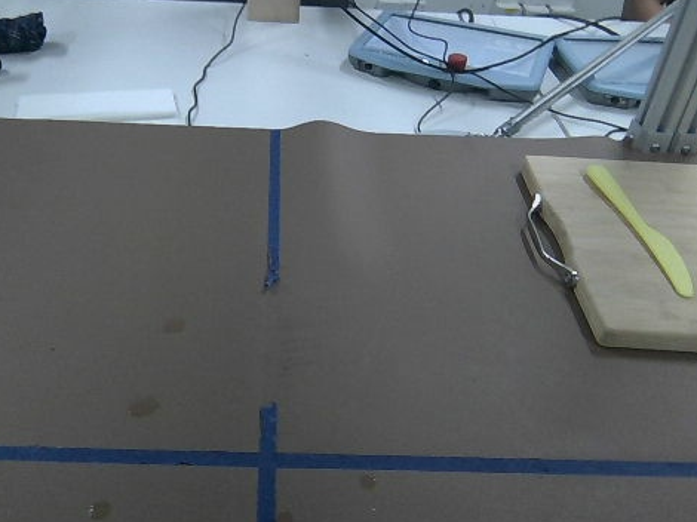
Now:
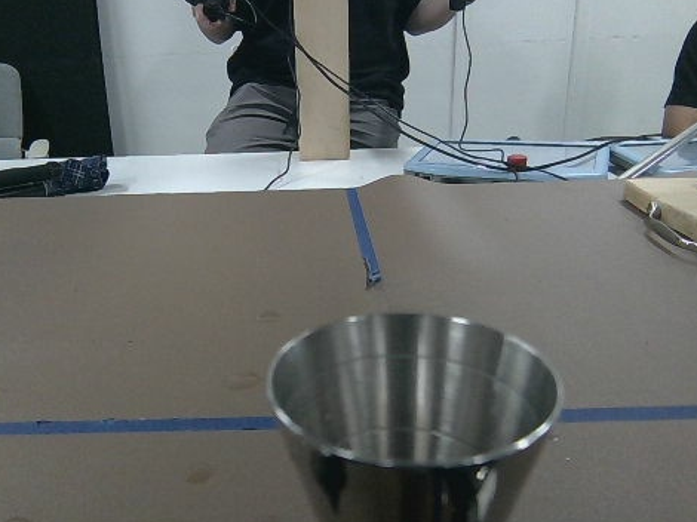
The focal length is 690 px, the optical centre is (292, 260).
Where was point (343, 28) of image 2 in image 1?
out of view
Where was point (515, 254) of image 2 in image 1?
[402, 249]
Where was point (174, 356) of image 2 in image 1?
[90, 370]
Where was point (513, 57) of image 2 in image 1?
out of view
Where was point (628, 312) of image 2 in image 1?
[472, 338]
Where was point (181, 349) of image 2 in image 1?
[96, 361]
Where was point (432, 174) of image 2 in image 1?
[374, 64]
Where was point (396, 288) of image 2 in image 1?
[289, 293]
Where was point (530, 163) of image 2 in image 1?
[469, 65]
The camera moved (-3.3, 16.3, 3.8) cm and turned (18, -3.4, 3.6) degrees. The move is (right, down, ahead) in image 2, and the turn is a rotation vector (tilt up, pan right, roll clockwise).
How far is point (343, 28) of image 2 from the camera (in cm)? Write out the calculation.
In image 1: out of view, so can't triangulate
Estimated depth ~ 120.4 cm
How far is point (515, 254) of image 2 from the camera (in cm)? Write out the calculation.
In image 1: (402, 249)
Lens distortion: small
With the camera's turn undone = (402, 249) rotated by (-18, 3.4, -3.6) degrees = (457, 464)
Disparity in y = 464 - 254 = 210 px
Pixels from centre = 464 - 260 = 204 px
Depth = (focal length * move down - pixels from centre * move ahead) / disparity = (690 * 16.3 - 204 * 3.8) / 210 = (11247 - 775.2) / 210 = 10471.8 / 210 = 49.9 cm
